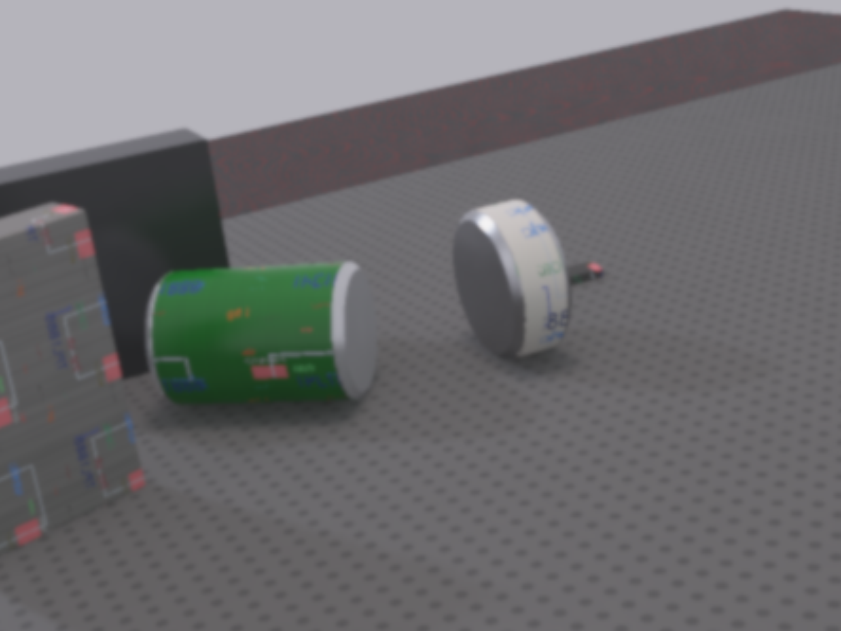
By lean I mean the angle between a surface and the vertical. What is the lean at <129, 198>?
0 degrees

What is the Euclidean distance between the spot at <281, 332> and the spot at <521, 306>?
12.7 cm

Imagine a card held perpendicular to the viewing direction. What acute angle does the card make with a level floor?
70 degrees

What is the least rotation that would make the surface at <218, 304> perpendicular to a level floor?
49 degrees

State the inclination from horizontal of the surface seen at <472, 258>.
90 degrees

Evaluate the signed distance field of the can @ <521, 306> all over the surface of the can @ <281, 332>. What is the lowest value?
5.5 cm

